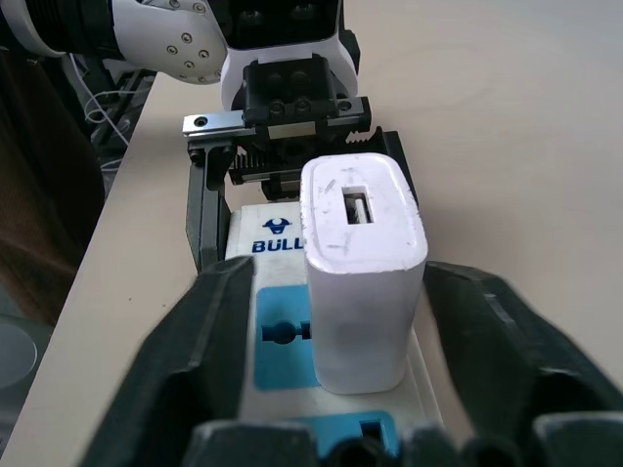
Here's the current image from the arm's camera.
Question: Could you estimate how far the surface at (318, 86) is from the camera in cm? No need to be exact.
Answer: Roughly 15 centimetres

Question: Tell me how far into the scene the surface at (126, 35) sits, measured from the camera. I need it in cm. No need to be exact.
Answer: Roughly 21 centimetres

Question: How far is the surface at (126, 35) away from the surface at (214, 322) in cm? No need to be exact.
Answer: Roughly 21 centimetres

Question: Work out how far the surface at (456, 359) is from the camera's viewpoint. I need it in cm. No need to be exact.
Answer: Roughly 9 centimetres

